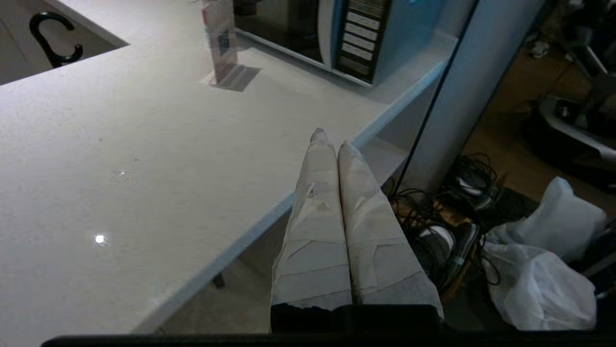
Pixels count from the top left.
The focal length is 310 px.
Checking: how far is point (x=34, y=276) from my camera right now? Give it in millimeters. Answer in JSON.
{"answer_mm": 334}
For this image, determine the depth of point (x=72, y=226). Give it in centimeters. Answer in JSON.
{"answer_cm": 37.8}
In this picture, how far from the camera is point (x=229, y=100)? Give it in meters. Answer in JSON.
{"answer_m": 0.586}
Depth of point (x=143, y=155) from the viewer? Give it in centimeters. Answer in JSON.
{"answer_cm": 47.0}
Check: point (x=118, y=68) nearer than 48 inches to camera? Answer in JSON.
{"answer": true}
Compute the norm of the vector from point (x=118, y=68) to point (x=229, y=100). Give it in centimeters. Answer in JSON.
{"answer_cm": 23.7}
